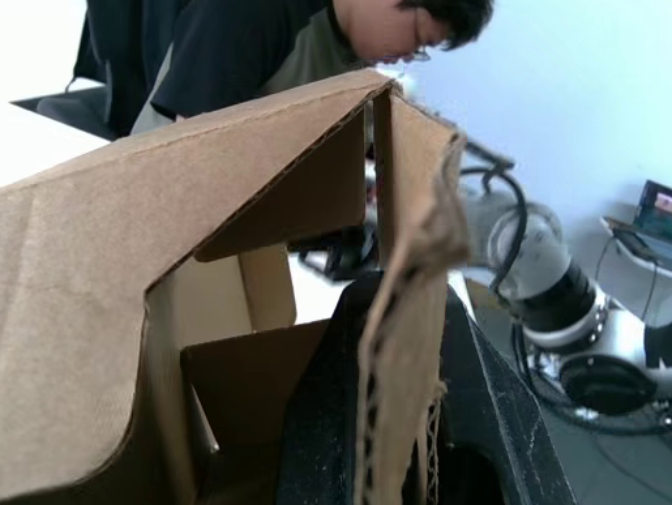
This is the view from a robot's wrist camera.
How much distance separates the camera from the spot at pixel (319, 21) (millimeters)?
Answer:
Estimated at 921 millimeters.
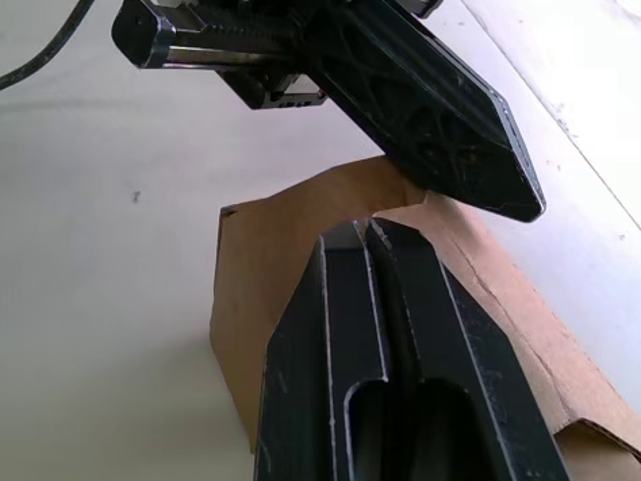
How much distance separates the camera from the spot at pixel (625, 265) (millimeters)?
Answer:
Estimated at 238 millimeters.
